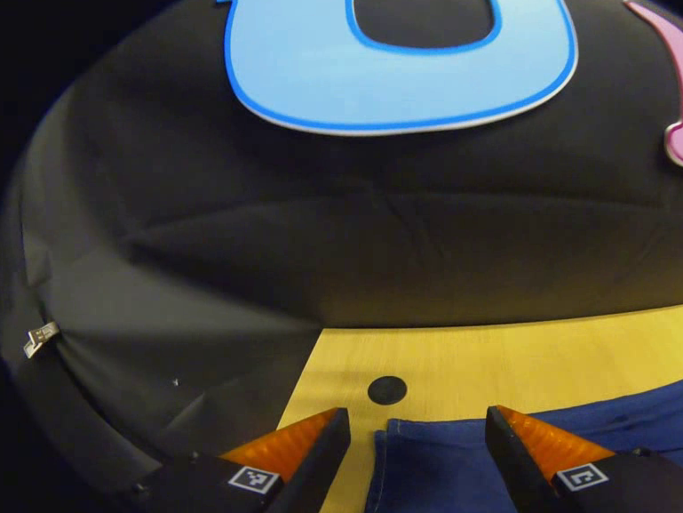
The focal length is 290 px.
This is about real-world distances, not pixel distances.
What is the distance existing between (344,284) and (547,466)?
0.33 metres

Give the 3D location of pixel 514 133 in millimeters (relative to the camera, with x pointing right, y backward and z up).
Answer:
(136, -187, 124)

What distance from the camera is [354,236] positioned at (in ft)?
1.02

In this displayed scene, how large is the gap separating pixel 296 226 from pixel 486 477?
0.38 m

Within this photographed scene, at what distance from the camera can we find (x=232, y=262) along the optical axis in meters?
0.37

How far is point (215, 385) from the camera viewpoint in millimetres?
451

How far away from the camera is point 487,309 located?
358 millimetres

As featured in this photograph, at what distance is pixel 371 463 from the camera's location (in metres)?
0.25

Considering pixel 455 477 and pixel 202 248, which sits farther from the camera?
pixel 202 248

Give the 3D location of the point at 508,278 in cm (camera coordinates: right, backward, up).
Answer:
(20.3, -30.3, -2.8)

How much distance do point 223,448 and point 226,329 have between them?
264 mm

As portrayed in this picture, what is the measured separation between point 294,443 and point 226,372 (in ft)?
1.40

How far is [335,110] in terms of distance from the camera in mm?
212

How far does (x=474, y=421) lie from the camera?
0.26 metres

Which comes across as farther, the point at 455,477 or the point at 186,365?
the point at 186,365

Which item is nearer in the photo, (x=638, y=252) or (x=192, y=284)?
(x=638, y=252)

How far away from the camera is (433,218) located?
10.69 inches

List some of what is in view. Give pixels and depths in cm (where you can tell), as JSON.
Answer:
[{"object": "wooden table", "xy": [558, 350], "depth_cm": 30.8}, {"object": "small metal clip", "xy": [41, 340]}]
